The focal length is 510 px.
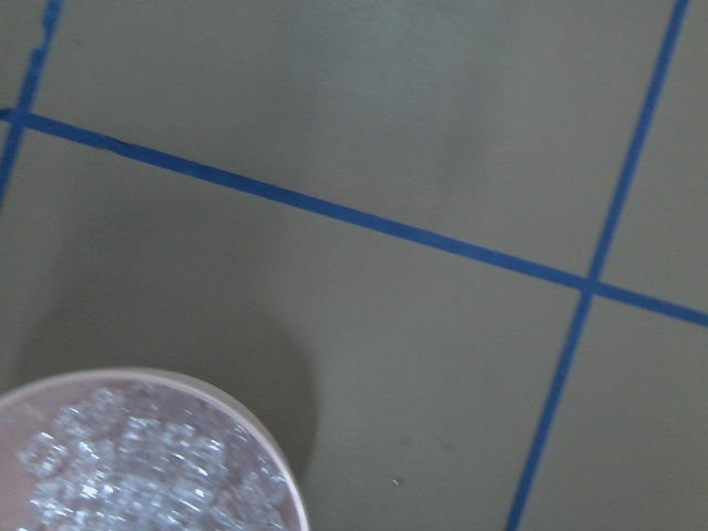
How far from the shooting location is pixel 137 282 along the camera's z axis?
0.34 metres

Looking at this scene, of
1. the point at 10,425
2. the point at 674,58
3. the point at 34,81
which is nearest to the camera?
the point at 10,425

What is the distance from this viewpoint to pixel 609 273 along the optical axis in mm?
366

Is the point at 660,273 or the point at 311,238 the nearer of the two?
the point at 311,238

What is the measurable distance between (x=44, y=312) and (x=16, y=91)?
14.3cm

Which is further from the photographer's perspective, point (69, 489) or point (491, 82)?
point (491, 82)

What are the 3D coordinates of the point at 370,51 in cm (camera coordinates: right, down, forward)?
(1.1, -14.4, 34.4)

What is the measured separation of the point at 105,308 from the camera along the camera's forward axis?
338 millimetres

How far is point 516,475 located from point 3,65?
44.2 centimetres

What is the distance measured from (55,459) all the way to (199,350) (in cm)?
10.3

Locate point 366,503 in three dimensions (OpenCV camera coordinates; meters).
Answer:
(0.009, 0.167, 0.360)

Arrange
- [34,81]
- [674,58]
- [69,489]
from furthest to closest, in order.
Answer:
[674,58]
[34,81]
[69,489]

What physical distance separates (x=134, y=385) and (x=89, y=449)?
1.84 inches

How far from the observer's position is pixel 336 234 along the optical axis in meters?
0.35

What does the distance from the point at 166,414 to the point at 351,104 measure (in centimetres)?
23.0

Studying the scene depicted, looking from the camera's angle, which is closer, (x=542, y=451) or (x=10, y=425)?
(x=10, y=425)

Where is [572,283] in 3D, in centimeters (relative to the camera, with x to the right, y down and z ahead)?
(15.5, 1.3, 36.4)

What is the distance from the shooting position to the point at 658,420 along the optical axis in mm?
376

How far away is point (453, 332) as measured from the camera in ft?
1.18

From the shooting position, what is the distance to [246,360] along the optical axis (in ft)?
1.14

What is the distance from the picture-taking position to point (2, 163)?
0.33 meters

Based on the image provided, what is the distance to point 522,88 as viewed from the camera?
0.35m

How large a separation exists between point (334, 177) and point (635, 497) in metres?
0.32
